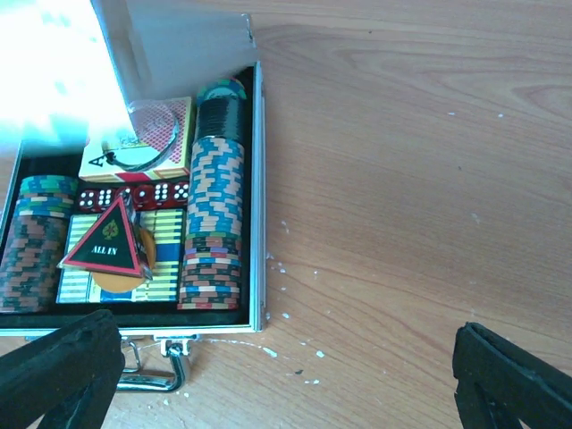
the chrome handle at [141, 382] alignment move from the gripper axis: left 10 centimeters, then down 14 centimeters
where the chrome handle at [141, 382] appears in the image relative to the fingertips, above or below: below
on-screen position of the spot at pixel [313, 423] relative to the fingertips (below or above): below
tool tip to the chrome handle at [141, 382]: 20 centimeters
